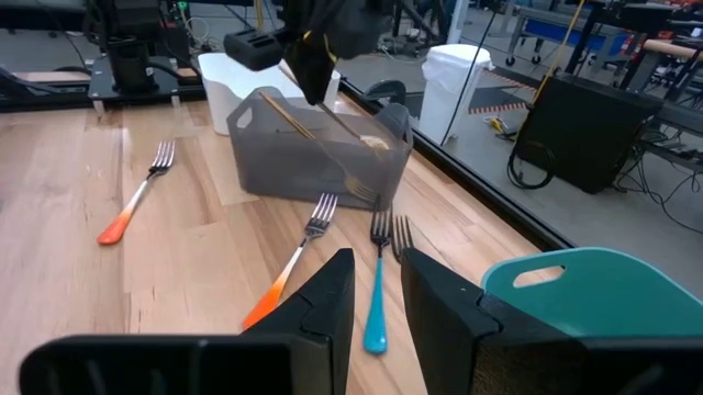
Which way, and how far, should the hand shift sideways to be centered on the slim metal fork at (111, 235)?
[A] left: 0.230 m [B] right: 0.230 m
A
I'm teleoperating. How do I nudge the gripper in its own frame to get to the teal bin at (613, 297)?
[A] right: 0.189 m, down: 0.108 m, forward: 0.128 m [B] left: 0.189 m, up: 0.108 m, forward: 0.128 m [C] right: 0.189 m, up: 0.108 m, forward: 0.128 m [D] left: 0.189 m, down: 0.108 m, forward: 0.128 m
A
Measure the gap from the fingertips to the blue-handled fork at (381, 219).
[A] 0.471 m [B] 0.282 m [C] 0.169 m [D] 0.786 m
B
Along the line the hand is pointing, how far ahead of the fingertips does the slim metal fork at (111, 235) lie?
[A] 0.196 m [B] 0.424 m
A
